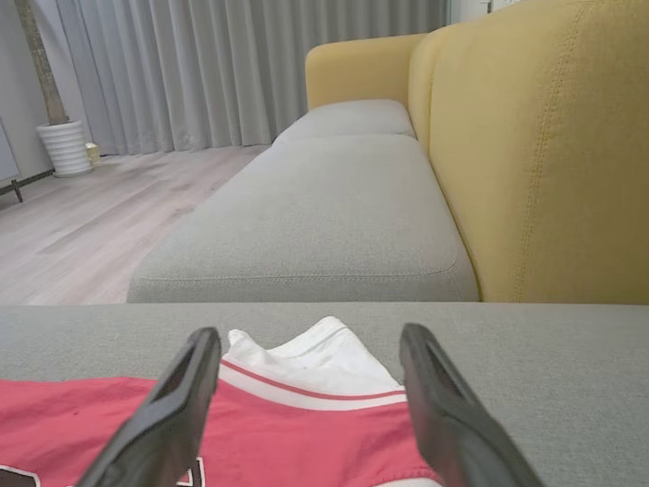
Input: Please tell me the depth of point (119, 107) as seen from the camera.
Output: 4.0 m.
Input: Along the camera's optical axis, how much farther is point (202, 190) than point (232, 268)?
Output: 2.0 m.
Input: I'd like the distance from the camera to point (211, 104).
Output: 3.9 m.
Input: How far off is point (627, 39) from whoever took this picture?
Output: 0.5 m.
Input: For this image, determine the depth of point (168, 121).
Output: 4.0 m.
